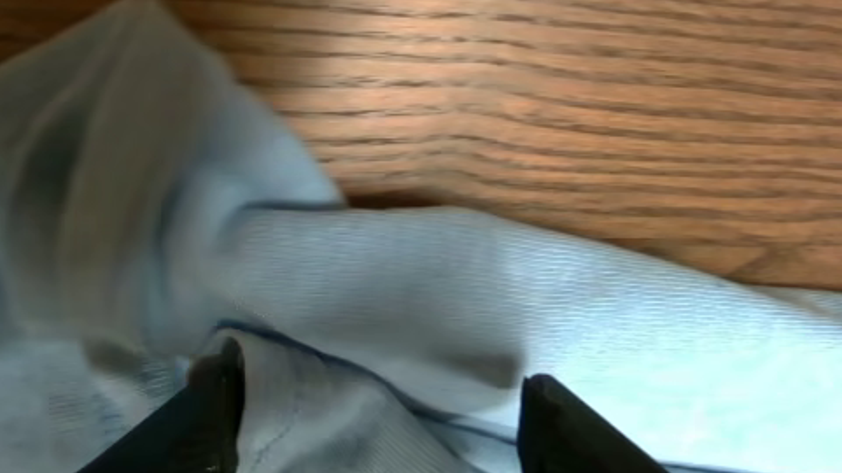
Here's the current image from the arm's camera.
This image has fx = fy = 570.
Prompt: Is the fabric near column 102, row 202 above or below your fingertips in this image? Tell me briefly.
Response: The fabric near column 102, row 202 appears above the fingertips in the image.

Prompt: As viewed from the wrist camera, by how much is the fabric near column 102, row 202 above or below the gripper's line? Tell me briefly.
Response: The fabric near column 102, row 202 is 0.031 metres up.

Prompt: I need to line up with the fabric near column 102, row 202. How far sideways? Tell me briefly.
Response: Best guess: 0.045 metres left.

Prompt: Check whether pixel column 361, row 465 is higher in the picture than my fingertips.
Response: No.

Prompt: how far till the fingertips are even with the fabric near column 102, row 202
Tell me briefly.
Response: About 0.011 metres.

